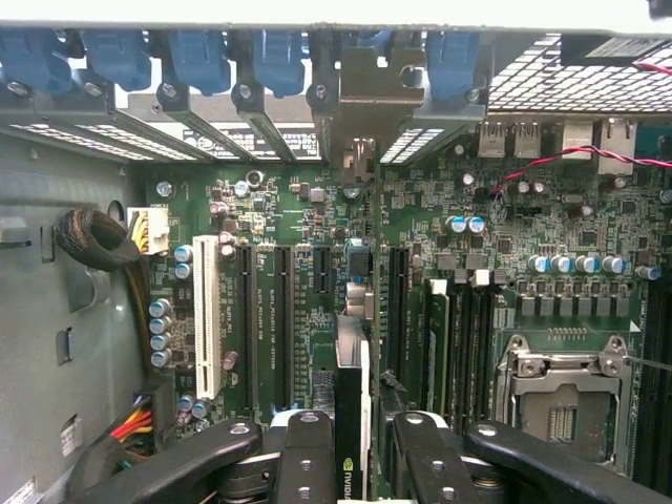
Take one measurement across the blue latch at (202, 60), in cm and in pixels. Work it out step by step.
True span ≈ 1.2 cm
Edges: (173, 66), (226, 56)
Apparent span = √((226 − 173)² + (66 − 56)²) = 54 px
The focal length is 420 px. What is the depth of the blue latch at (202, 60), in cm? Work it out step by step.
Distance = focal length × true span / apparent span = 420 × 1.2 / 54 = 9.3 cm
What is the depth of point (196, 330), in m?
0.216
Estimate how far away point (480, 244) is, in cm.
22.3
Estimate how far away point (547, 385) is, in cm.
22.6
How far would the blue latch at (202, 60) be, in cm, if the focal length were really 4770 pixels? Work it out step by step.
Distance = focal length × true span / apparent span = 4770 × 1.2 / 54 = 106.0 cm
